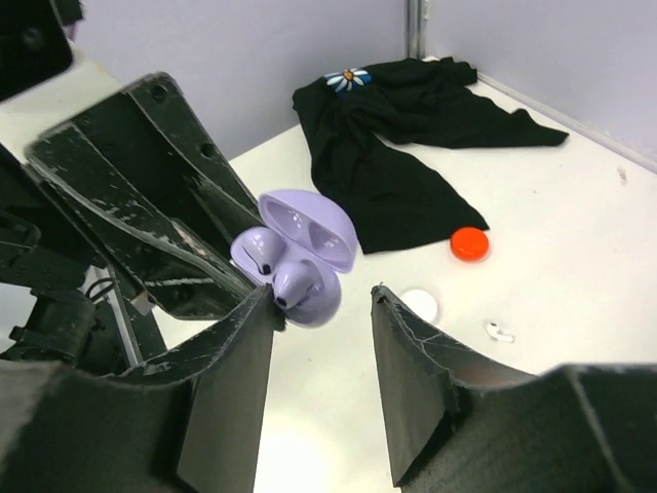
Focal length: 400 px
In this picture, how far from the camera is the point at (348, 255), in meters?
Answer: approx. 0.146 meters
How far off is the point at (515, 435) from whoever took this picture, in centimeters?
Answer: approx. 4.5 centimeters
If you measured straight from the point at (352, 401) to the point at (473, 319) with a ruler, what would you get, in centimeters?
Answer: approx. 17.4 centimeters
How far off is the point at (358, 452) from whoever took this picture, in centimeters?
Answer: approx. 41.8 centimeters
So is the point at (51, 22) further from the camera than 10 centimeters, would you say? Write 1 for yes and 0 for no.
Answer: 1
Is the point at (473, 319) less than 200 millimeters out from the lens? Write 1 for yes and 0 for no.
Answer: 0
